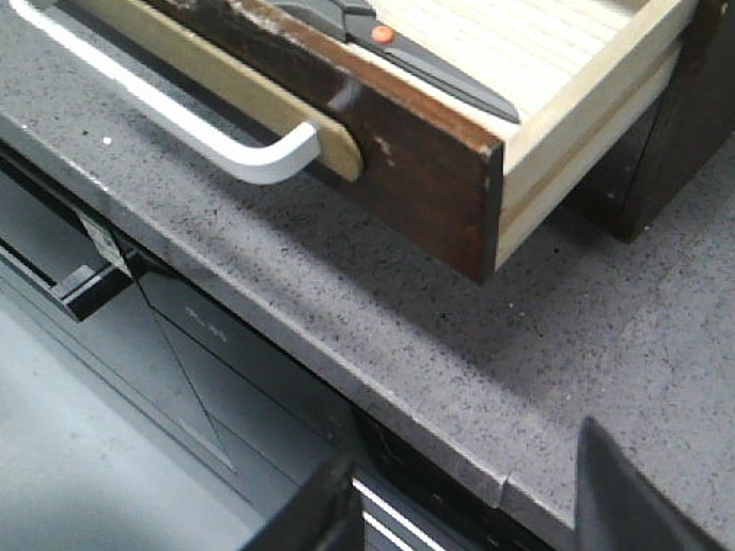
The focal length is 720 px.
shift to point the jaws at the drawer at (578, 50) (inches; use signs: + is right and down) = 2.0, -2.5
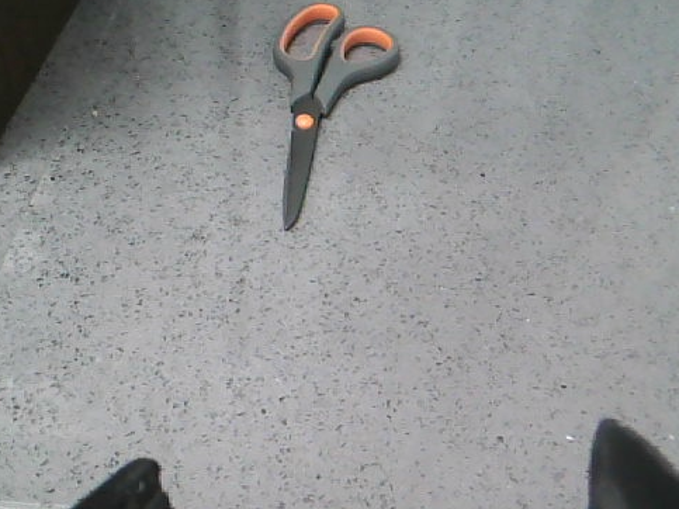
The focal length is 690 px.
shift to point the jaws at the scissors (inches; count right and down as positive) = -1.5, -2.3
